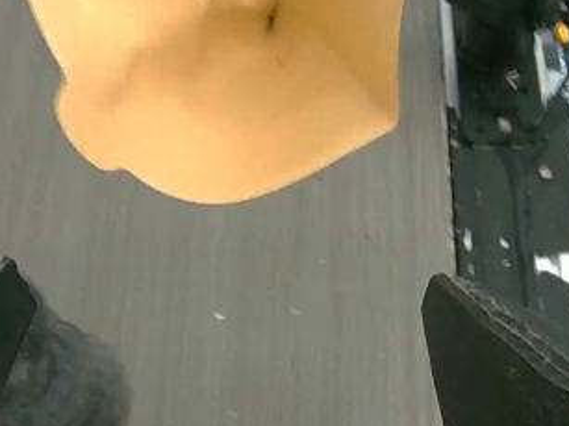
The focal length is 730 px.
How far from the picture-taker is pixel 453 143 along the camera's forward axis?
25.49 inches

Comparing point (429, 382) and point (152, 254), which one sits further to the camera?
point (152, 254)

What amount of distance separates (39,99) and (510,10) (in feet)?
1.470

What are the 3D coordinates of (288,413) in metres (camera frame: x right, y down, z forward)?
(0.002, 0.154, 0.561)

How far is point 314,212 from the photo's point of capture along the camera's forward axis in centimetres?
63.3

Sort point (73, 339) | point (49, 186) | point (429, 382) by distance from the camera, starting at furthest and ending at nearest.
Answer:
point (49, 186) → point (429, 382) → point (73, 339)

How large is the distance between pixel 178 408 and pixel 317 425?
0.358 ft

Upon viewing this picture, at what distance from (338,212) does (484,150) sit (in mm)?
138

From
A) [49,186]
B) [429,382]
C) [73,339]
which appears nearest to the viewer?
[73,339]

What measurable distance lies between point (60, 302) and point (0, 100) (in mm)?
238

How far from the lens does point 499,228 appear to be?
608 millimetres

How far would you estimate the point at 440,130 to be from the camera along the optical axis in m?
0.656

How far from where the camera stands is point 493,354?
0.376 feet

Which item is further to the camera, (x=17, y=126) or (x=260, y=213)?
(x=17, y=126)

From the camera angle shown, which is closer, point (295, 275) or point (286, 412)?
point (286, 412)

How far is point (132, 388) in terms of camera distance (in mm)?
581

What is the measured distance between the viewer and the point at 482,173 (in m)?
0.632

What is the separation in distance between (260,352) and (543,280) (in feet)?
0.756

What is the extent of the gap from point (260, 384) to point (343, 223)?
15.3cm

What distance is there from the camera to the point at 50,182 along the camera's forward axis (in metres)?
0.674

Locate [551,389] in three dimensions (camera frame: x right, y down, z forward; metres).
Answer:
(0.034, 0.023, 0.095)

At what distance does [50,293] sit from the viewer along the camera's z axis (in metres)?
0.624

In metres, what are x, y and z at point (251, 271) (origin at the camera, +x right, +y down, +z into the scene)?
(-0.029, 0.049, 0.614)
